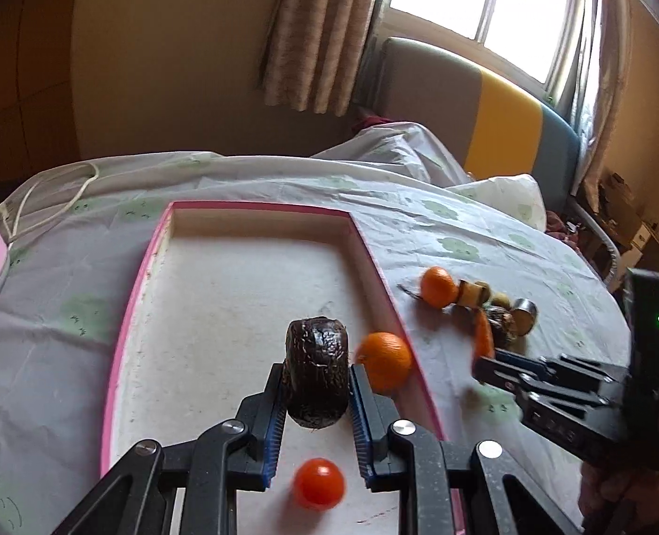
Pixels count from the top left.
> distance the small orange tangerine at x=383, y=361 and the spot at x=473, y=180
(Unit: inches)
Estimated: 32.4 inches.
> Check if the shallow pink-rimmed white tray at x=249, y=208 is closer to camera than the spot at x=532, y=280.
Yes.
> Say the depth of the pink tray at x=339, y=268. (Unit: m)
The depth is 0.274 metres.
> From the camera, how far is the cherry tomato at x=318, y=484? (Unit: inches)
4.4 inches or so.
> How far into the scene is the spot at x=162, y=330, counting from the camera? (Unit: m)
That's 0.179 metres.
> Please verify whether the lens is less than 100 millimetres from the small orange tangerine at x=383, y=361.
No.
